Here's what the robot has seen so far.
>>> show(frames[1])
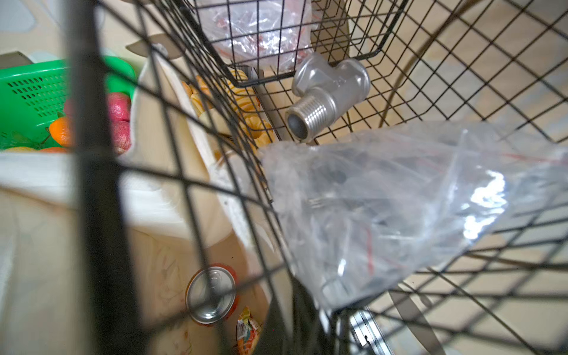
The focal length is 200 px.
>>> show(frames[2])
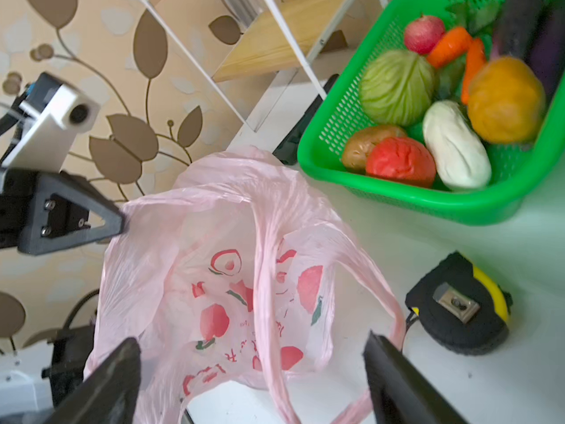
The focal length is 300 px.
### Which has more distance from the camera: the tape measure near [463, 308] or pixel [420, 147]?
Pixel [420, 147] is deeper.

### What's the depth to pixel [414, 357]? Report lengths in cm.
Around 31.2 centimeters.

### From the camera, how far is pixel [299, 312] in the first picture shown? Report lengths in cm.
I'd estimate 6.9 centimeters.

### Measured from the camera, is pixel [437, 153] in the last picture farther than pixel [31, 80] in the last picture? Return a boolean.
False

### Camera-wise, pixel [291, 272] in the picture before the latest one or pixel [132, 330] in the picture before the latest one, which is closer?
I'd say pixel [132, 330] in the picture before the latest one.

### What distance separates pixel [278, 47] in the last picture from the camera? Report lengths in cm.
Looks like 47.9 centimeters.

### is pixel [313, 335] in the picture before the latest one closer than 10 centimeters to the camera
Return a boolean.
True

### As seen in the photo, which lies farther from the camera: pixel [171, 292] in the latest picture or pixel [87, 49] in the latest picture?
Pixel [87, 49] in the latest picture is more distant.

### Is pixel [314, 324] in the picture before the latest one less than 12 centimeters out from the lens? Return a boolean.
True

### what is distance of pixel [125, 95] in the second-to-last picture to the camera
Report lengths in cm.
It's roughly 40.3 centimeters from the lens.

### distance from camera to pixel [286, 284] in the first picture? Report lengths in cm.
Somewhere near 8.3 centimeters.

